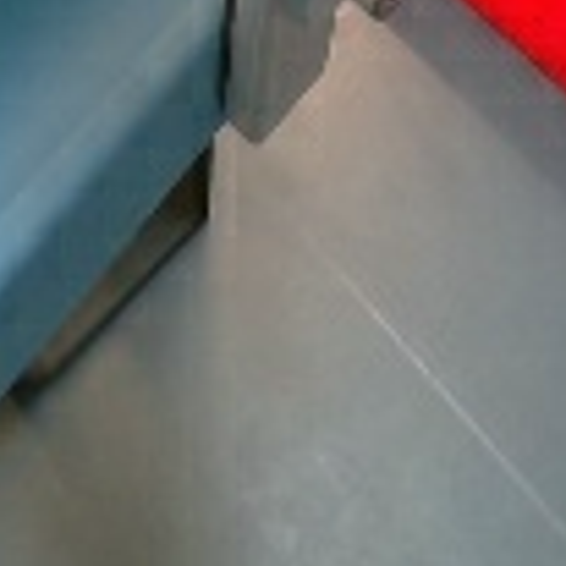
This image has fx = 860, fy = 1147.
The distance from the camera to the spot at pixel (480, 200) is 34.5 centimetres.
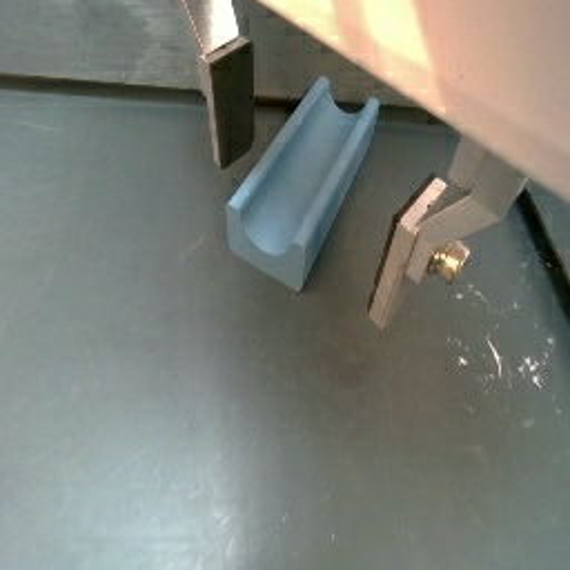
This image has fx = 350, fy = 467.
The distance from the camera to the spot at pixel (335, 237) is 17.7 centimetres.
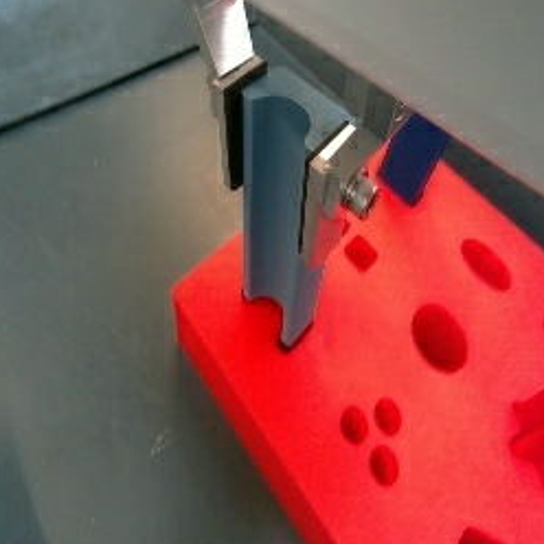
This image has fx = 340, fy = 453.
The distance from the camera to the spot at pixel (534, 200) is 30.1 centimetres.
